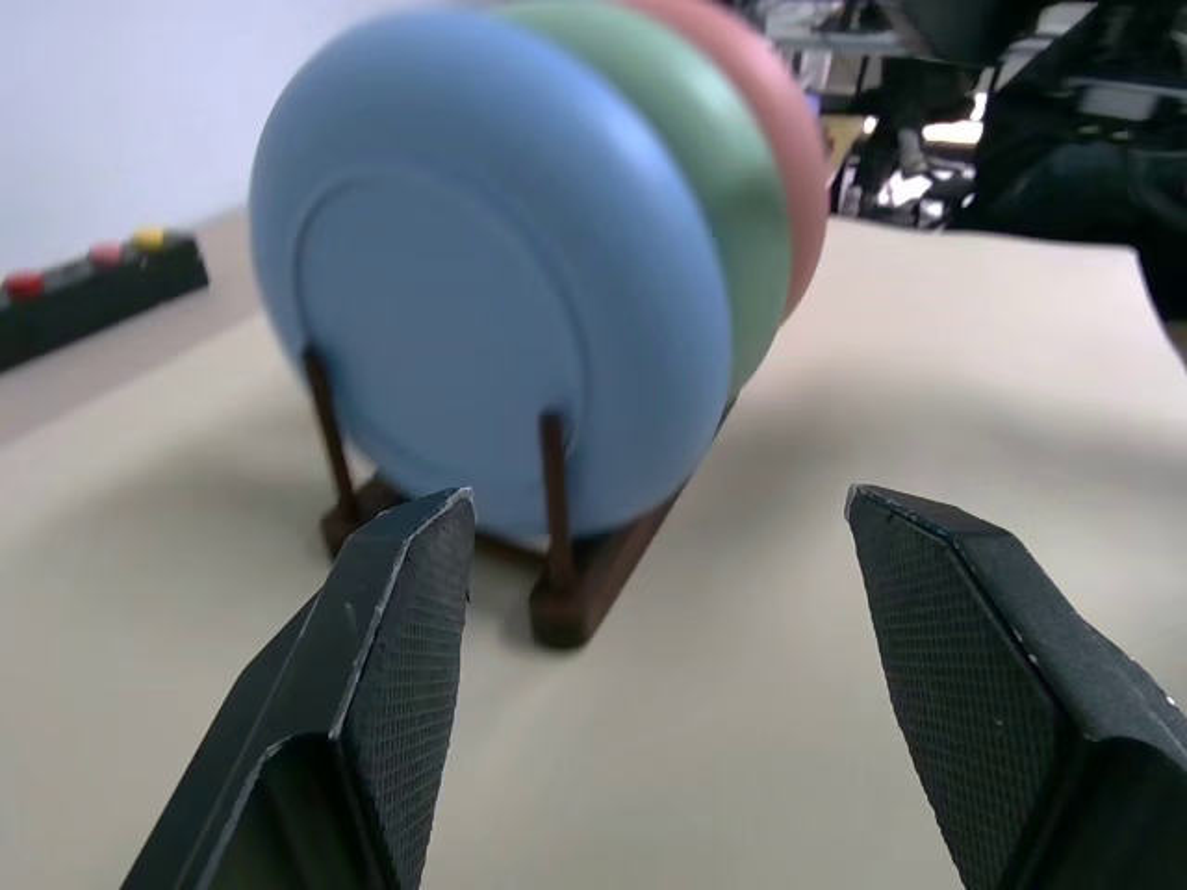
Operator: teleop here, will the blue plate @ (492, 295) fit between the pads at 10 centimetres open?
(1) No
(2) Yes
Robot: 1
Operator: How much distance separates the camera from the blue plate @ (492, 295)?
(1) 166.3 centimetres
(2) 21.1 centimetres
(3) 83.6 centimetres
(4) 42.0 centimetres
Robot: 2
